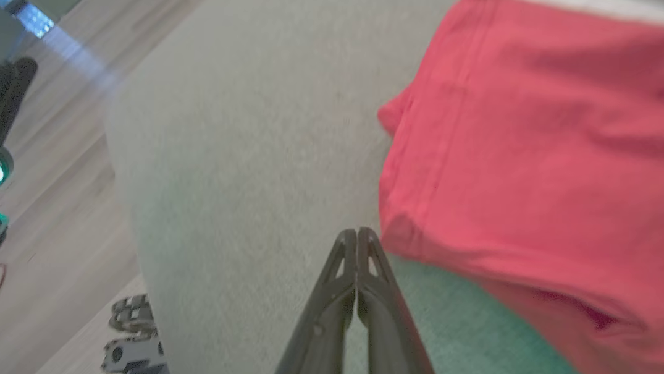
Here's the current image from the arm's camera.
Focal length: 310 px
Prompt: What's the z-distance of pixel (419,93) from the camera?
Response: 14.4 cm.

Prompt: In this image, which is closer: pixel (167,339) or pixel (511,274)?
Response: Pixel (511,274).

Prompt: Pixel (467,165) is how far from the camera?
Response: 12.2 cm.

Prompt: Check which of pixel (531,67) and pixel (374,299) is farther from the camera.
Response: Pixel (531,67).

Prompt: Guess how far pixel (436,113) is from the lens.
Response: 13.5 cm.

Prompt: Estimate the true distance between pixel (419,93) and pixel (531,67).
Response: 4.9 cm.

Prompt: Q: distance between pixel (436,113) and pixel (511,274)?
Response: 7.4 cm.

